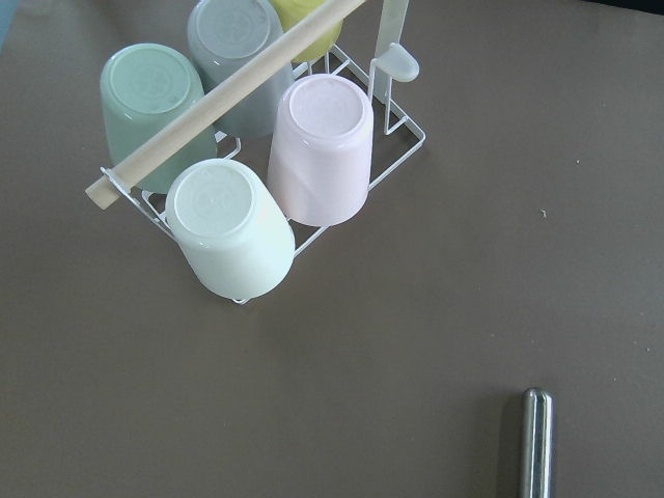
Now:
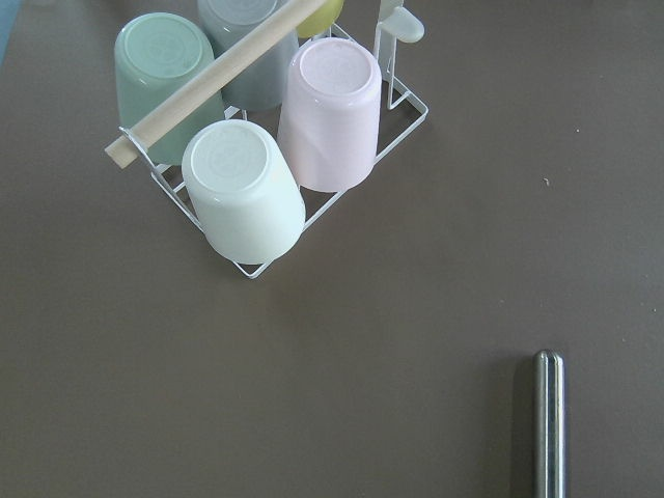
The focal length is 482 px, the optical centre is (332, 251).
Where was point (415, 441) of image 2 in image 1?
[399, 475]
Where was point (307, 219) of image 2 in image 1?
[298, 246]
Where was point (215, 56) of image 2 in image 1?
[204, 90]
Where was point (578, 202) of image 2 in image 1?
[575, 236]
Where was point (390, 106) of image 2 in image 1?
[387, 131]
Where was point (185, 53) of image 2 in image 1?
[172, 88]
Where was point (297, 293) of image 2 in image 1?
[285, 320]
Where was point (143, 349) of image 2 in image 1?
[128, 373]
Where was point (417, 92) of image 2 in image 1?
[415, 118]
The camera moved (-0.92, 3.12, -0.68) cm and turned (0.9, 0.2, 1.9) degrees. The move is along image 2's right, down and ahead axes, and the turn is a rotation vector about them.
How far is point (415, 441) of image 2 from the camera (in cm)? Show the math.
In image 1: (399, 475)
Lens distortion: small
Corrected for the turn = (399, 475) rotated by (-0.9, -0.2, -1.9) degrees = (405, 482)
Shift in y = 482 − 441 = 41 px
Pixels from centre = 482 − 251 = 231 px
Depth = (focal length × move down − pixels from centre × move ahead) / shift = (482 × 3.12 − 231 × (-0.68)) / 41 = (1503.84 − (-157.08)) / 41 = 1660.92 / 41 = 40.5 cm
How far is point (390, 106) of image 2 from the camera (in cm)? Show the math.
In image 1: (387, 131)
Lens distortion: small
Corrected for the turn = (387, 131) rotated by (-0.9, -0.2, -1.9) degrees = (381, 137)
Shift in y = 137 − 106 = 31 px
Pixels from centre = 137 − 251 = -114 px
Depth = (focal length × move down − pixels from centre × move ahead) / shift = (482 × 3.12 − (-114) × (-0.68)) / 31 = (1503.84 − 77.52) / 31 = 1426.32 / 31 = 46.0 cm
